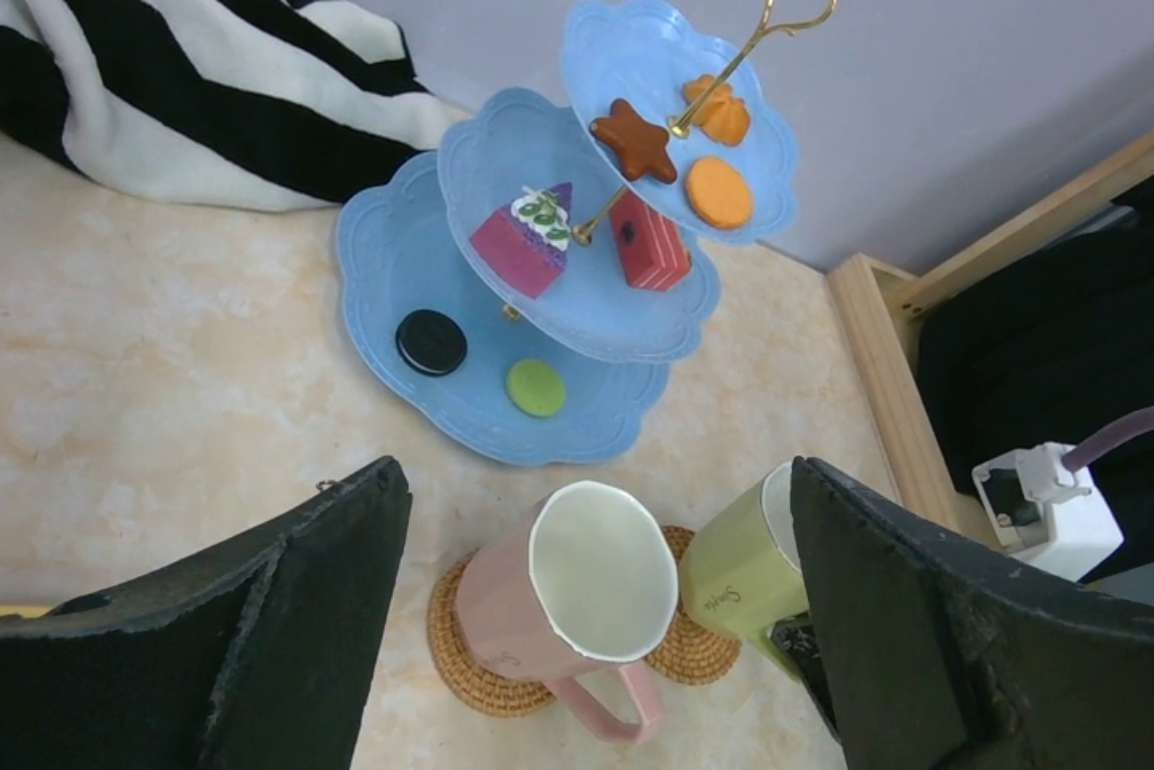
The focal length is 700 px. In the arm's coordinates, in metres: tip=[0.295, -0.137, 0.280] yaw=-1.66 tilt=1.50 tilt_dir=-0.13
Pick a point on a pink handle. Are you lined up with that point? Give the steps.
Pink handle: pixel (617, 730)
Going straight down, the gripper lands at: (306, 693)
Gap right in the picture ~ 0.129 m
Gap up in the picture ~ -0.016 m
Picture right, in the arm's axes = (cos(yaw), sin(yaw)) = (cos(-1.66), sin(-1.66)) = (-0.089, -0.996)
Picture up, in the arm's axes = (-sin(yaw), cos(yaw)) = (0.996, -0.089)
Move = gap right * picture right + gap up * picture up = 0.129 * (-0.089, -0.996) + (-0.016) * (0.996, -0.089) = (-0.027, -0.127) m
New position = tip + move = (0.295, -0.137) + (-0.027, -0.127) = (0.268, -0.264) m
Distance to move = sqrt((-0.027)**2 + (-0.127)**2) = 0.130 m
Lined up (within 0.02 m)? 0.130 >= 0.02, so no
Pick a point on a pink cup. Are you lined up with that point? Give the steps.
Pink cup: pixel (574, 581)
Going straight down, the gripper lands at: (306, 693)
Gap right in the picture ~ 0.114 m
Gap up in the picture ~ 0.059 m
Picture right, in the arm's axes = (cos(yaw), sin(yaw)) = (cos(-1.66), sin(-1.66)) = (-0.089, -0.996)
Picture up, in the arm's axes = (-sin(yaw), cos(yaw)) = (0.996, -0.089)
Move = gap right * picture right + gap up * picture up = 0.114 * (-0.089, -0.996) + 0.059 * (0.996, -0.089) = (0.049, -0.119) m
New position = tip + move = (0.295, -0.137) + (0.049, -0.119) = (0.344, -0.256) m
Distance to move = sqrt(0.049**2 + (-0.119)**2) = 0.129 m
Lined up (within 0.02 m)? 0.129 >= 0.02, so no
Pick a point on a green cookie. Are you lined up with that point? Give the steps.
Green cookie: pixel (537, 392)
Going straight down, the gripper lands at: (306, 693)
Gap right in the picture ~ 0.106 m
Gap up in the picture ~ 0.206 m
Picture right, in the arm's axes = (cos(yaw), sin(yaw)) = (cos(-1.66), sin(-1.66)) = (-0.089, -0.996)
Picture up, in the arm's axes = (-sin(yaw), cos(yaw)) = (0.996, -0.089)
Move = gap right * picture right + gap up * picture up = 0.106 * (-0.089, -0.996) + 0.206 * (0.996, -0.089) = (0.196, -0.124) m
New position = tip + move = (0.295, -0.137) + (0.196, -0.124) = (0.491, -0.261) m
Distance to move = sqrt(0.196**2 + (-0.124)**2) = 0.232 m
Lined up (within 0.02 m)? 0.232 >= 0.02, so no
